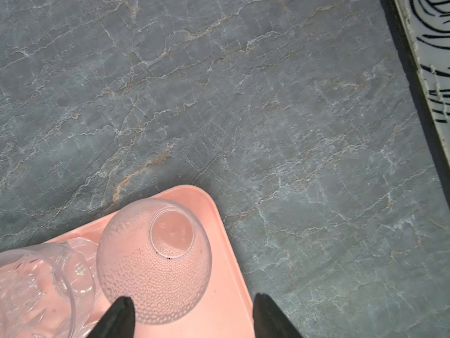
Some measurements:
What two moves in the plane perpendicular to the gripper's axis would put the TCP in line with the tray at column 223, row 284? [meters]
right: 0.035 m and down: 0.118 m
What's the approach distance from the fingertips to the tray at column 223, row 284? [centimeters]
10.7 cm
